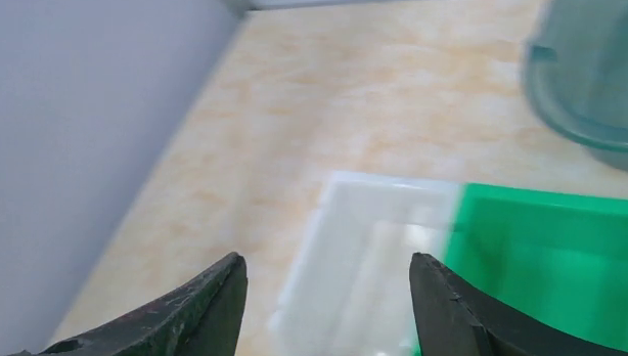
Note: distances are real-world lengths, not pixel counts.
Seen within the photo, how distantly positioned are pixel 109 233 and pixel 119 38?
29.5 centimetres

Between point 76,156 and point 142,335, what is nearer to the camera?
point 142,335

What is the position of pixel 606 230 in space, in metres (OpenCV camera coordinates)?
(0.186, 0.033, 0.267)

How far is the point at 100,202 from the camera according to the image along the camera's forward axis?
27.18 inches

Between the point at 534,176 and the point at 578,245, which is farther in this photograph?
the point at 534,176

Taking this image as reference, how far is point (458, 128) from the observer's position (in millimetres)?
429

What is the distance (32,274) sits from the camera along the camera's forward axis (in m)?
0.639

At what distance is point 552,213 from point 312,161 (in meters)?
0.290

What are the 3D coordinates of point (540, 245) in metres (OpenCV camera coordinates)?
(0.175, 0.051, 0.327)

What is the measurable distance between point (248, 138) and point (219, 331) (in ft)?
1.648

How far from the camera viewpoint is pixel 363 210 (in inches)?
15.72

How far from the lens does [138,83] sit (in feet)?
2.306

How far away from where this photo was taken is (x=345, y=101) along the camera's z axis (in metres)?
0.535

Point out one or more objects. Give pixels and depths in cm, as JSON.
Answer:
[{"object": "white bin", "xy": [379, 185], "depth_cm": 35.0}]

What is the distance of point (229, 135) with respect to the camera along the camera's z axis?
62.9 centimetres

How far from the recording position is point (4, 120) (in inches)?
23.18

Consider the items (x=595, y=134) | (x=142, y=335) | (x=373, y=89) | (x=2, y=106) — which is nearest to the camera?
(x=142, y=335)

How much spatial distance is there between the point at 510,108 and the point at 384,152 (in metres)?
0.131
